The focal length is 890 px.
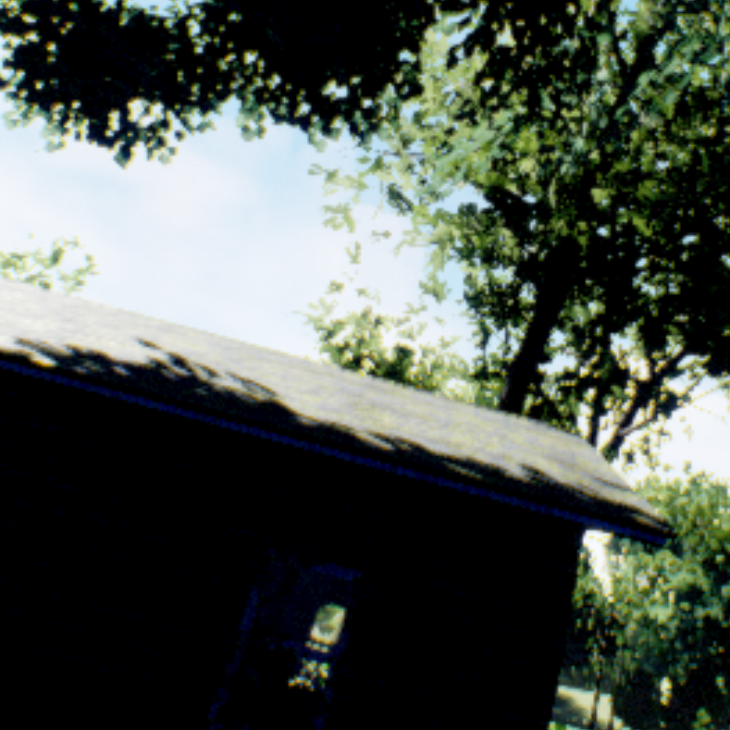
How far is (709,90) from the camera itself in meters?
25.5

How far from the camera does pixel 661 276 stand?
94.0 ft

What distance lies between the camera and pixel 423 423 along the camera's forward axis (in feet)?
37.2

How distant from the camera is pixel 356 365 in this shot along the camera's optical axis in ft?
183

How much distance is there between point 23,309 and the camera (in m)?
12.4

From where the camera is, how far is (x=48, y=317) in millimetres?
12224

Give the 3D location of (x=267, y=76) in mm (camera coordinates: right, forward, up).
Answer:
(-1460, 13585, 4561)

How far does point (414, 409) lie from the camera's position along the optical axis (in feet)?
41.2

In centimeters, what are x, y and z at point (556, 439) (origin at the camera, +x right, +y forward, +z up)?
(290, 1329, -99)

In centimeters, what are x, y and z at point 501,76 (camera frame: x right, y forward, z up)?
(228, 1405, 487)

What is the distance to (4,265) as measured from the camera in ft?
197

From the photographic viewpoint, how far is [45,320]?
11.9m
